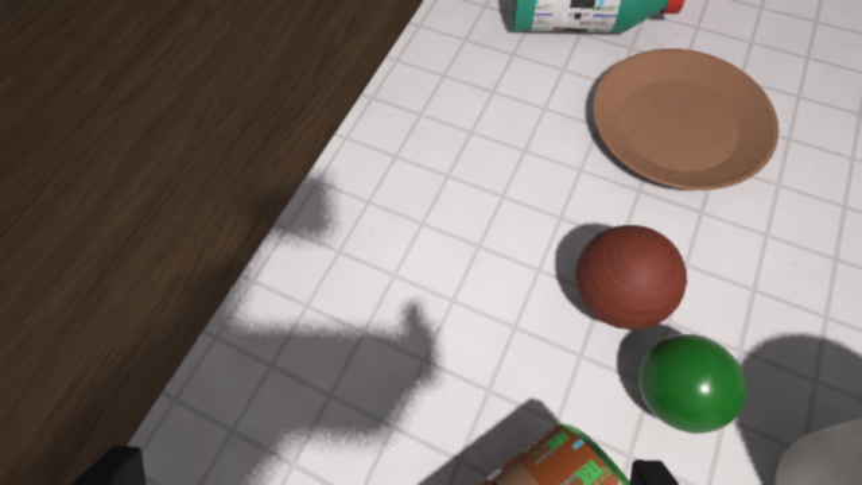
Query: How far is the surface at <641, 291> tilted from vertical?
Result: Approx. 53°.
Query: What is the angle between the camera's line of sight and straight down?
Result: Approx. 26°.
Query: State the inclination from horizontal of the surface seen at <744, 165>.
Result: Approx. 29°.
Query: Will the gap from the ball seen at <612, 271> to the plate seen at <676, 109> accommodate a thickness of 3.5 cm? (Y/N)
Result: Y.
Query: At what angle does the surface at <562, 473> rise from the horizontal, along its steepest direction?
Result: Approx. 29°.
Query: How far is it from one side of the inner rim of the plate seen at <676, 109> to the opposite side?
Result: Approx. 13.3 cm.
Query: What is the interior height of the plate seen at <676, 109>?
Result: Approx. 1.2 cm.
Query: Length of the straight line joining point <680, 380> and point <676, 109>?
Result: Approx. 23.9 cm.
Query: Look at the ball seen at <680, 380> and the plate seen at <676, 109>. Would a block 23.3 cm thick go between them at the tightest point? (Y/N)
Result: N.
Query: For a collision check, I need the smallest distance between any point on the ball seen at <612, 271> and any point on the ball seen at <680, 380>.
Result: Approx. 0.9 cm.
